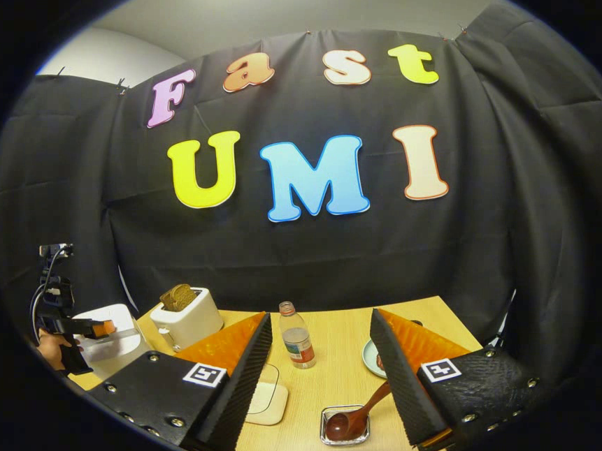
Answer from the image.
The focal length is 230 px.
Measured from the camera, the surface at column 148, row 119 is 0.755 m away.
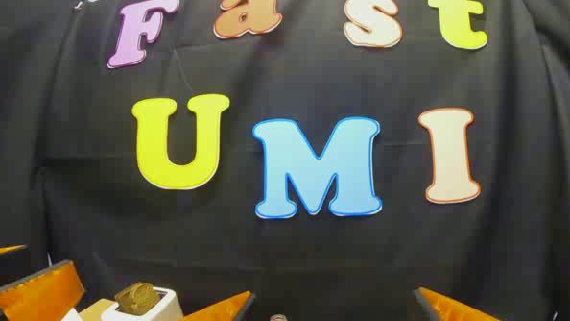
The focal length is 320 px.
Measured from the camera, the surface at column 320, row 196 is 0.832 m away.
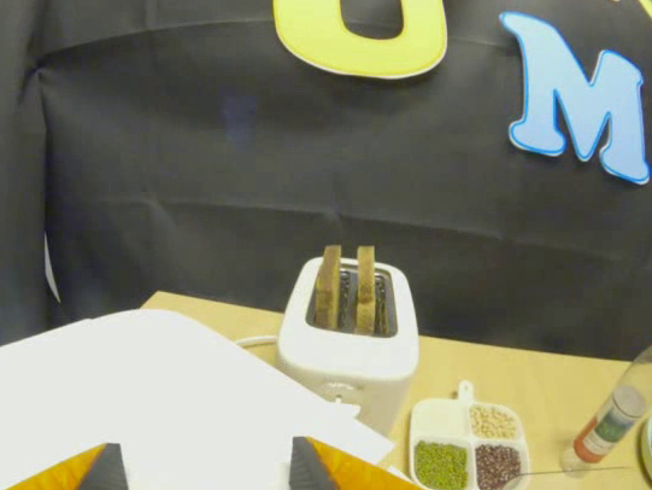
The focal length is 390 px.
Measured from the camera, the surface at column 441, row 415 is 0.396 m away.
